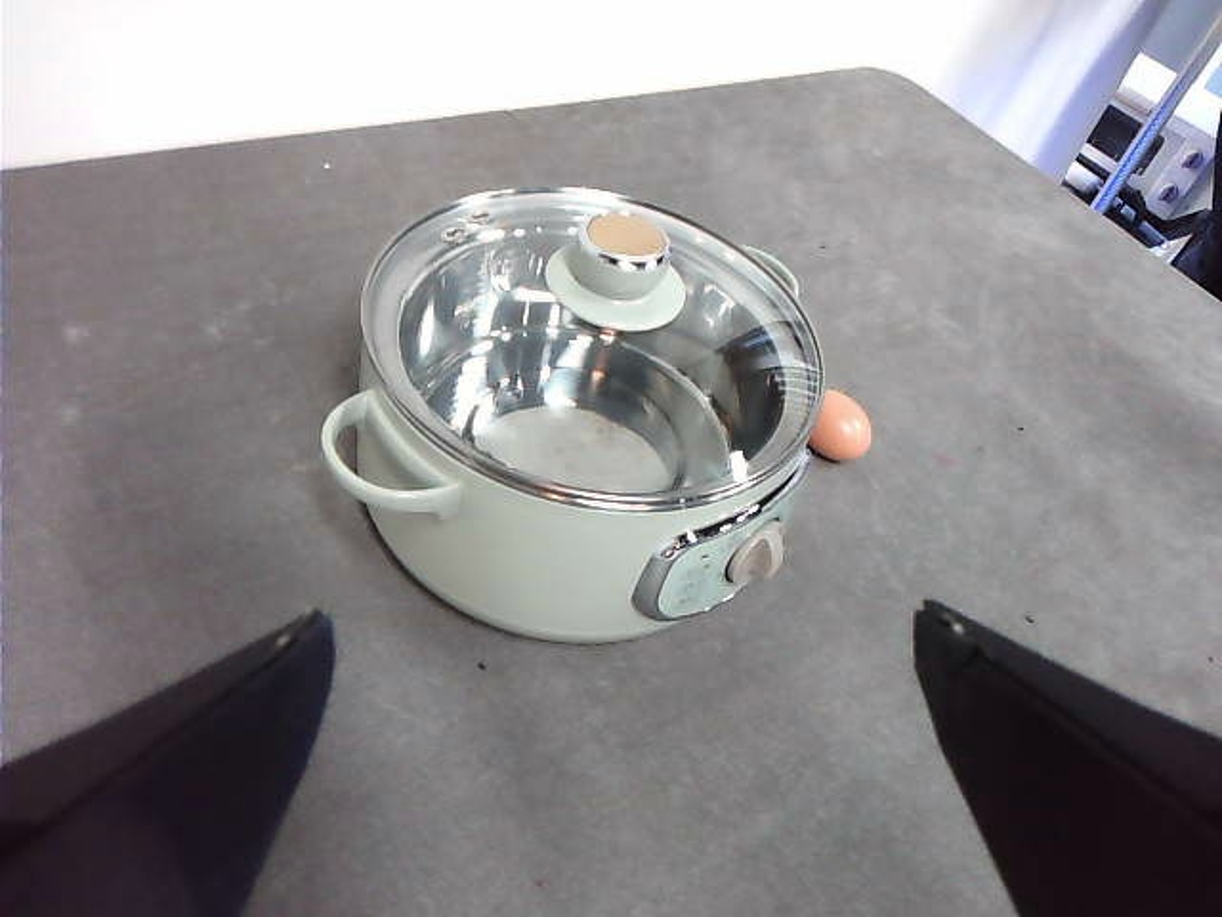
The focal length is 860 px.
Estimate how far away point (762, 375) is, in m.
0.500
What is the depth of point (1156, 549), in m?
0.620
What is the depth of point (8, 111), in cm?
63.2
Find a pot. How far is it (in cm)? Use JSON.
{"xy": [552, 537], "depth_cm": 38.6}
